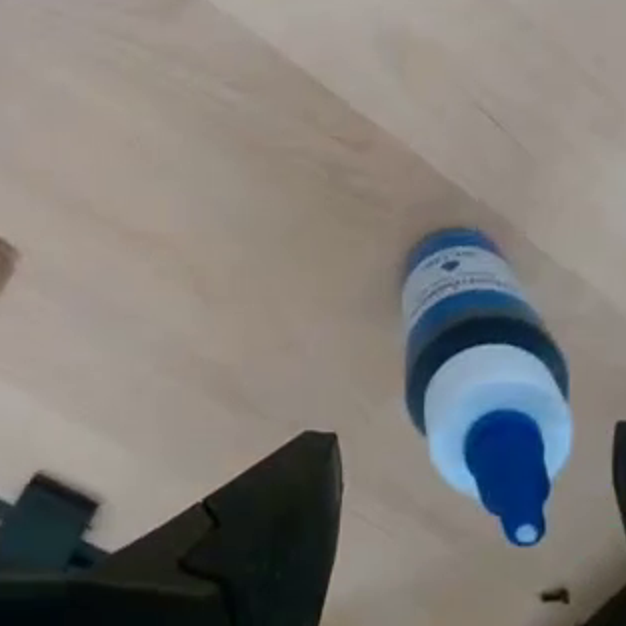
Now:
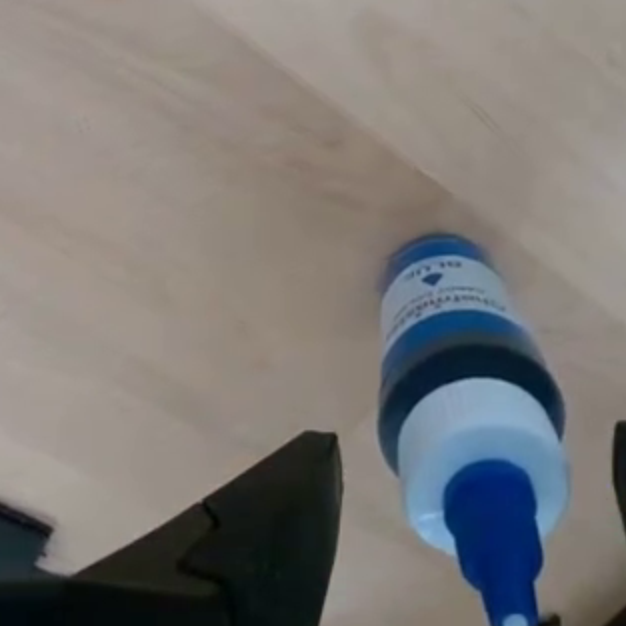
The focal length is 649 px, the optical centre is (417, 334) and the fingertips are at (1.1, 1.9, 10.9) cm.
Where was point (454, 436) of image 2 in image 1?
[472, 390]
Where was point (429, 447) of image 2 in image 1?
[450, 402]
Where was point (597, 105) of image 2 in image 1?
[596, 111]
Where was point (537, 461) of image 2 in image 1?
[544, 412]
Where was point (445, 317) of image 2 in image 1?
[462, 296]
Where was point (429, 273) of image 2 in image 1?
[446, 261]
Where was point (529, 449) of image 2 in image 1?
[537, 402]
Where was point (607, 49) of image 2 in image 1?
[605, 59]
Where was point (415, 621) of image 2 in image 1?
[433, 588]
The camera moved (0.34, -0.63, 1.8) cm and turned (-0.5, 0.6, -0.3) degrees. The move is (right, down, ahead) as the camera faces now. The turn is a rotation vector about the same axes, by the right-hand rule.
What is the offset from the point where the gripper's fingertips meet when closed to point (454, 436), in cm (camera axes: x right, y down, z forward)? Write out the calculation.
Same point in image 1: (472, 390)
Lens distortion: small
With the camera's turn undone = (472, 390) rotated by (0.5, -0.6, 0.3) degrees = (465, 385)
Parallax in y = 385 - 436 = -51 px
Pixels from centre = 385 - 334 = 51 px
Depth = (focal length * move down - pixels from centre * move ahead) / parallax = (649 * (-0.63) - 51 * 1.8) / (-51) = (-408.87 - 91.8) / (-51) = -500.67 / (-51) = 9.8 cm
Right of the camera = (x - centre x) * depth / focal length = (454 - 417) * 9.8 / 649 = 0.6 cm
Down from the camera = (y - centre y) * depth / focal length = (436 - 334) * 9.8 / 649 = 1.5 cm
Offset = (right, down, depth) - fingertips = (0.6, 1.5, 9.8) - (1.1, 1.9, 10.9) = (-0.5, -0.4, -1.1) cm
Between the fingers? yes
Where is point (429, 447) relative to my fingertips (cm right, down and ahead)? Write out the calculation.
Same point in image 1: (450, 402)
Lens distortion: small
With the camera's turn undone = (450, 402) rotated by (0.5, -0.6, 0.3) degrees = (443, 396)
Parallax in y = 396 - 447 = -51 px
Pixels from centre = 396 - 334 = 62 px
Depth = (focal length * move down - pixels from centre * move ahead) / parallax = (649 * (-0.63) - 62 * 1.8) / (-51) = (-408.87 - 111.6) / (-51) = -520.47 / (-51) = 10.2 cm
Right of the camera = (x - centre x) * depth / focal length = (429 - 417) * 10.2 / 649 = 0.2 cm
Down from the camera = (y - centre y) * depth / focal length = (447 - 334) * 10.2 / 649 = 1.8 cm
Offset = (right, down, depth) - fingertips = (0.2, 1.8, 10.2) - (1.1, 1.9, 10.9) = (-0.9, -0.1, -0.7) cm
Between the fingers? yes
